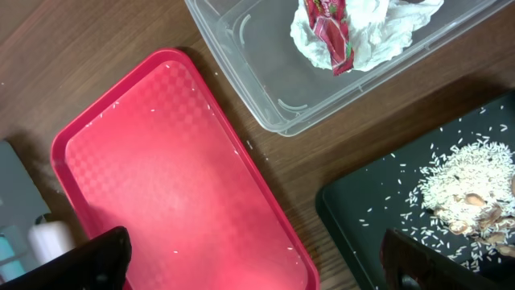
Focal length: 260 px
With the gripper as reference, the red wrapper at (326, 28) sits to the right.
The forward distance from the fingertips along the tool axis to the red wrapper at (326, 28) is 25.2 centimeters.
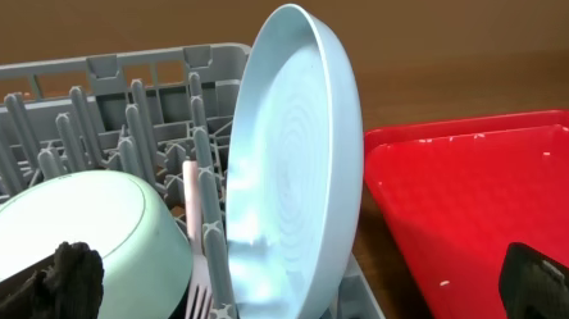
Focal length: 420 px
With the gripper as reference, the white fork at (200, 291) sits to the left.
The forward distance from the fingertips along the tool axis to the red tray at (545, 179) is 25.9 centimeters.
